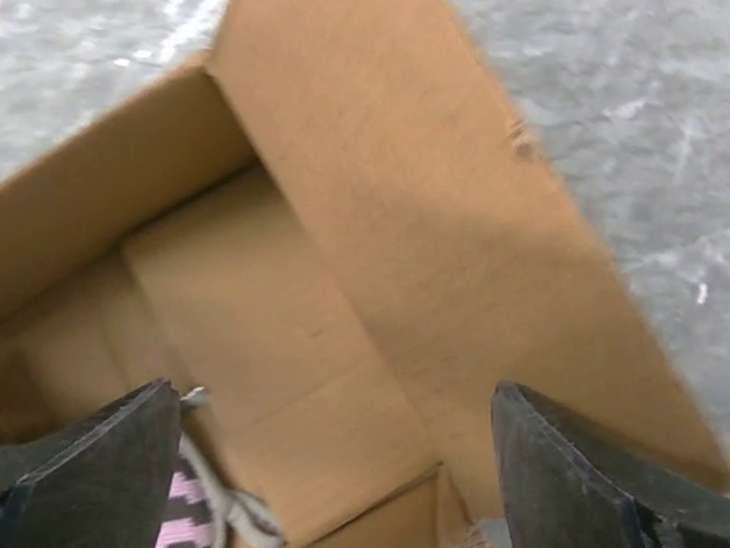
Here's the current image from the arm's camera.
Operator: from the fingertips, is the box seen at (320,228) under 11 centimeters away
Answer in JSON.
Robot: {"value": true}
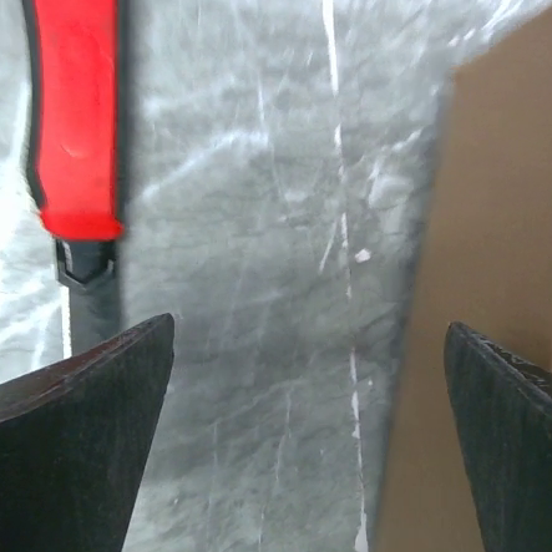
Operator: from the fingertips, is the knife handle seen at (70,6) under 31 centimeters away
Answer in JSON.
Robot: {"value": true}
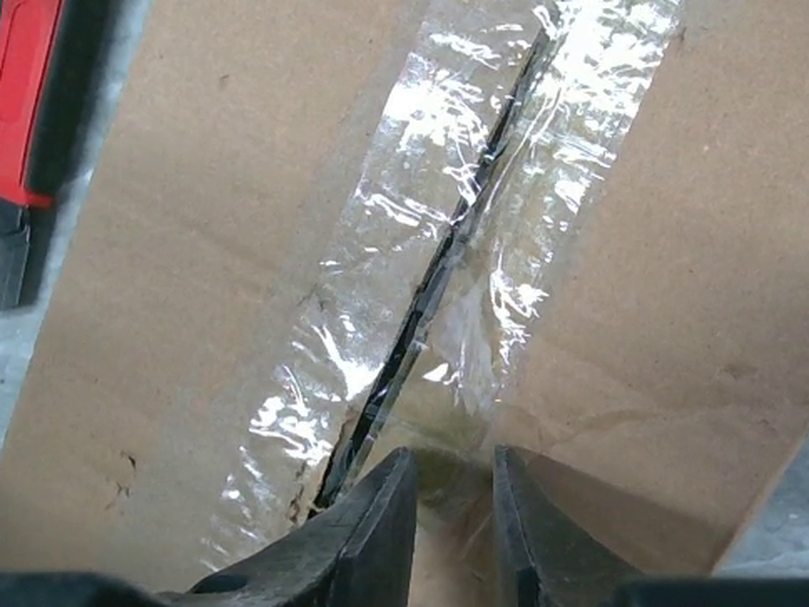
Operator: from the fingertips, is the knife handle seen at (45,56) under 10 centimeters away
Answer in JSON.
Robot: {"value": false}
